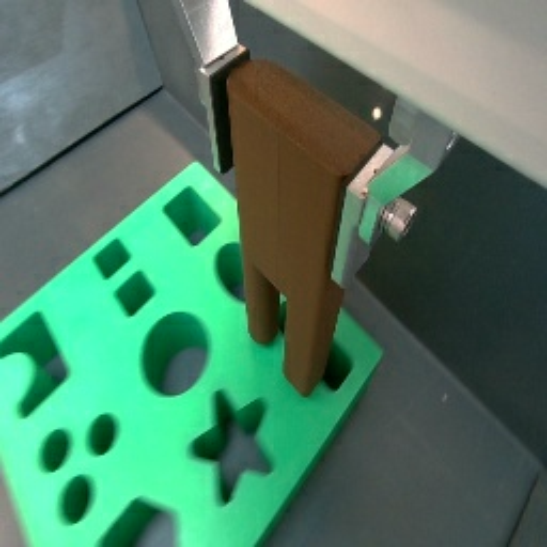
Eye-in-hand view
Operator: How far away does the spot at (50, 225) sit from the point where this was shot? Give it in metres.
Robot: 0.383 m.
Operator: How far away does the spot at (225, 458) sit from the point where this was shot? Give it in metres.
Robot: 0.266 m.
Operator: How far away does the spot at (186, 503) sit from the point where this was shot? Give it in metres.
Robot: 0.211 m.
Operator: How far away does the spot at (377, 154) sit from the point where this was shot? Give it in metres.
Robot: 0.109 m.
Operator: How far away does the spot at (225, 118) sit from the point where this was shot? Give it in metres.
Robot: 0.142 m.
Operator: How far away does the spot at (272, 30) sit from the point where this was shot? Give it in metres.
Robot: 0.289 m.
